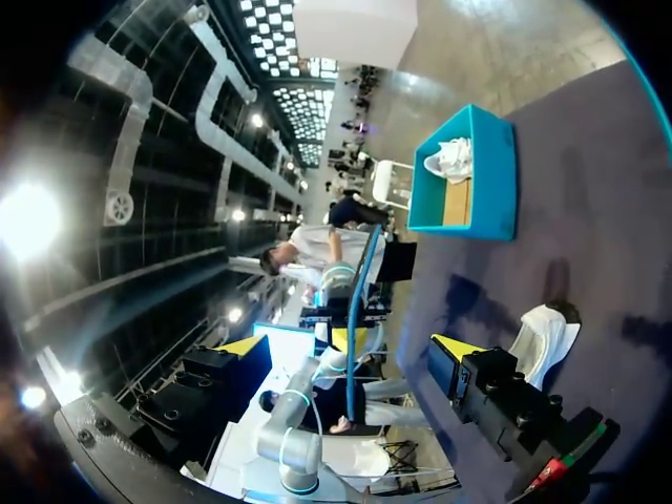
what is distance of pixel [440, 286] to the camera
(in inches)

That's 28.8 in.

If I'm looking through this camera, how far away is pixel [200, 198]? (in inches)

About 163.2 in from the camera.

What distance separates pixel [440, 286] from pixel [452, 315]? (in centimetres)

It's about 13.0 cm.

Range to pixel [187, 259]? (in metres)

Around 3.982 m.

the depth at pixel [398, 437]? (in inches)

Looks like 87.9 in.

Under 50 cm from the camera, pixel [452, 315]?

no

